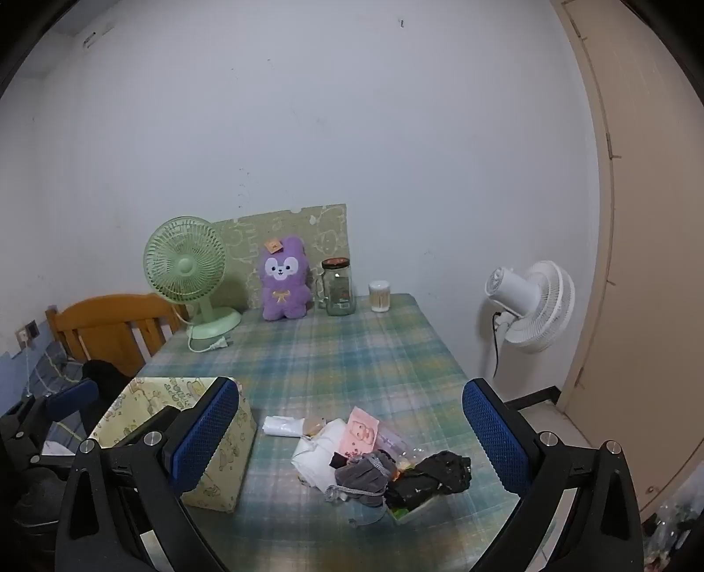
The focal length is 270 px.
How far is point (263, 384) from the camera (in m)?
0.464
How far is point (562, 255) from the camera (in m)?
0.813
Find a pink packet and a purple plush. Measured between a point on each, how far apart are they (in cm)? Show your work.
Pink packet: at (357, 439), depth ≈ 28.3 cm
Purple plush: at (287, 295), depth ≈ 69.1 cm
Offset across the image ≈ 24.8 cm
Depth offset = 69.1 - 28.3 = 40.8 cm
Total distance = sqrt(offset across the image^2 + depth offset^2) = sqrt(24.8^2 + 40.8^2) = 47.7 cm
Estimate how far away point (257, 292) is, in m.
0.796
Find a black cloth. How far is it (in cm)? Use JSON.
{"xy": [445, 473], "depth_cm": 21.9}
